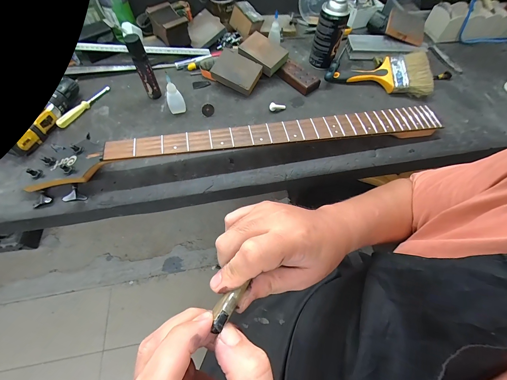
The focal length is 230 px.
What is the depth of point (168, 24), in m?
0.57
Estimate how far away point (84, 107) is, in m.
0.49
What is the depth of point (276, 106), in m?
0.50
